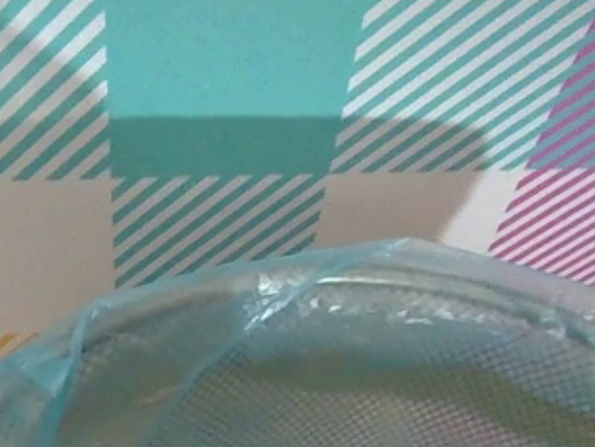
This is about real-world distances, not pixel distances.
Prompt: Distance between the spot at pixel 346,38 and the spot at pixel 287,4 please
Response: 26mm

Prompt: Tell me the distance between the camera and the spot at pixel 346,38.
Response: 278mm

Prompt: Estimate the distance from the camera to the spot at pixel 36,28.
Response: 250mm

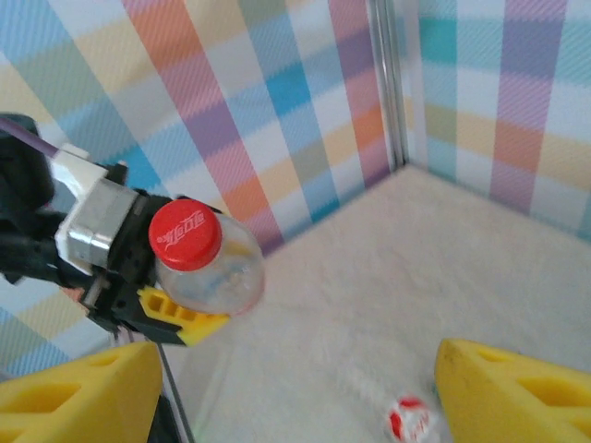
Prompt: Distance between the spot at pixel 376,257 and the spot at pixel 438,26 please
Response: 450mm

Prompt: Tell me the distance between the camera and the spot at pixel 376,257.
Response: 724mm

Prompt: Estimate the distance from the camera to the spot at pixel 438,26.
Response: 667mm

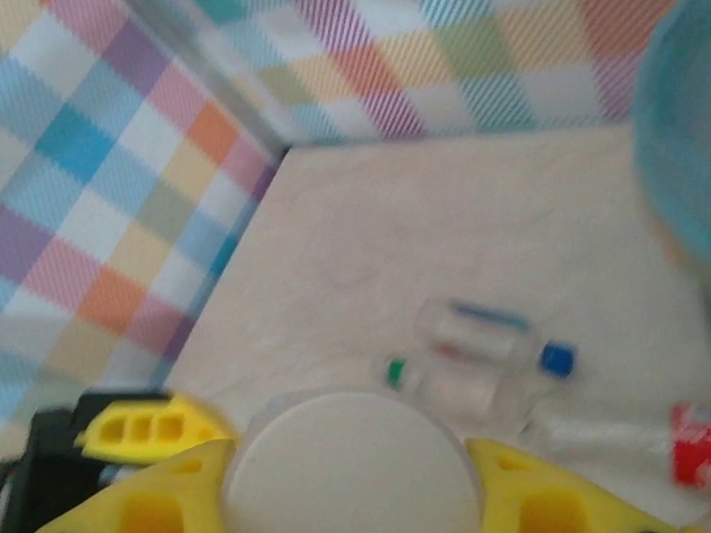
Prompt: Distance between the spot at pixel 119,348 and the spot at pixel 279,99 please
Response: 507mm

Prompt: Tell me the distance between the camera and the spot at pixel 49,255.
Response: 738mm

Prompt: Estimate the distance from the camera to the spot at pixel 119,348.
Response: 833mm

